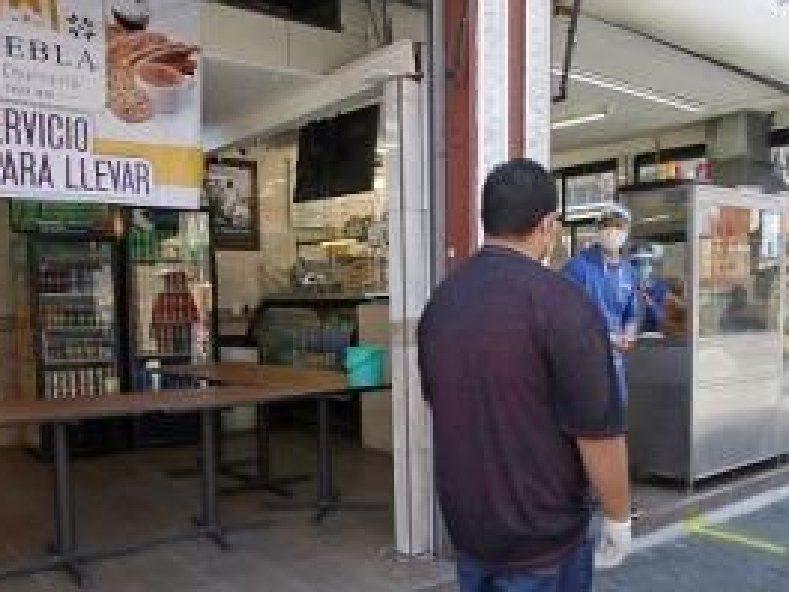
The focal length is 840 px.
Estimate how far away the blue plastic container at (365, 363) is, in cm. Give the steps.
Endpoints: (343, 365), (387, 365)
True span ≈ 27.2 cm
Span in pixels = 387 - 343 = 44 px
Depth = focal length * true span / span in pixels = 840 * 27.2 / 44 = 519.3 cm
